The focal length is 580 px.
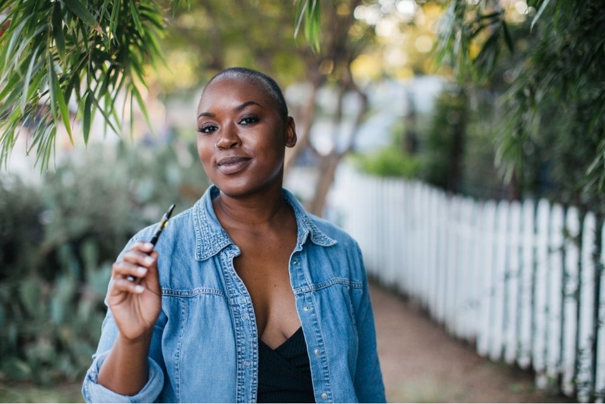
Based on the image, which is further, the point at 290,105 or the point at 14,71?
the point at 290,105

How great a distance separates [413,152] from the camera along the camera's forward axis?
13500 millimetres

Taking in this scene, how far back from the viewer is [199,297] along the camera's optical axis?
184 cm

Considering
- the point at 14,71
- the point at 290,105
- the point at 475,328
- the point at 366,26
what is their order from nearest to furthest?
the point at 14,71, the point at 475,328, the point at 366,26, the point at 290,105

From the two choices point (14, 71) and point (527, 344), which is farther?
point (527, 344)

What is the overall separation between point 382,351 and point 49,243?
339cm

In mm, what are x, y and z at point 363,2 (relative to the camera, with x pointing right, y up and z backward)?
(682, 2232, -6465)

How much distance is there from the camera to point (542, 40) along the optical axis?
3.00 m

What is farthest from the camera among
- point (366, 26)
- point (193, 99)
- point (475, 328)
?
point (193, 99)

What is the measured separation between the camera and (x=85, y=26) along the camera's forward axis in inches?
80.6

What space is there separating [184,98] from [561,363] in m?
13.1

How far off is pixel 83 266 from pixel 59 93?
4555mm

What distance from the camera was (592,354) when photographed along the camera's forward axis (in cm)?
409

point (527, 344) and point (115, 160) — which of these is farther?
point (115, 160)

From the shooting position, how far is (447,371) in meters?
5.30

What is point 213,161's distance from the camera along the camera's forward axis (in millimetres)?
1935

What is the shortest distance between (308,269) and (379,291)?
5897 mm

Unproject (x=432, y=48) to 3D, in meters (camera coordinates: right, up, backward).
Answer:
(0.70, 0.83, -3.12)

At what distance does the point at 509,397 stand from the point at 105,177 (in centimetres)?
432

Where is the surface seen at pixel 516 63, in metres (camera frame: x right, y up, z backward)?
(2.40, 1.55, -6.46)

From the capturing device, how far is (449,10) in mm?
2705

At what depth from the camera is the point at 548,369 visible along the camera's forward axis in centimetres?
468

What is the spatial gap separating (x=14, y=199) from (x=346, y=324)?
4.56m
